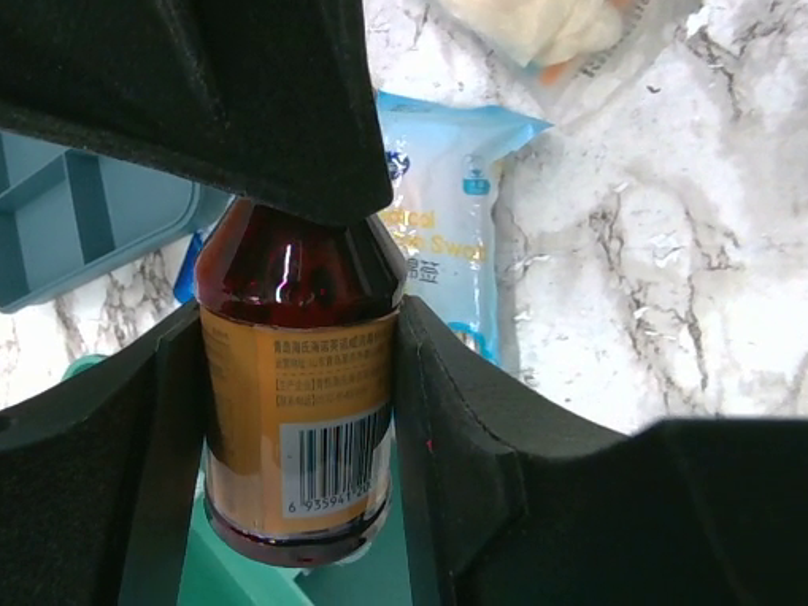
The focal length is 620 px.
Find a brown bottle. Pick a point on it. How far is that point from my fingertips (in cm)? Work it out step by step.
Where the fingertips would meet: at (302, 311), depth: about 14.9 cm
Brown bottle: at (297, 295), depth: about 10.9 cm
Ahead = object depth - fingertip depth = 10.9 - 14.9 = -4.0 cm
Right of the fingertips: about 0.1 cm
Down from the fingertips: about -0.8 cm
Straight-line distance = sqrt(ahead^2 + right^2 + down^2) = sqrt((-4.0)^2 + 0.1^2 + (-0.8)^2) = 4.1 cm
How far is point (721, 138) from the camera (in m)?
0.252
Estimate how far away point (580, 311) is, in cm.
27.9
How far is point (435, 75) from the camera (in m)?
0.306
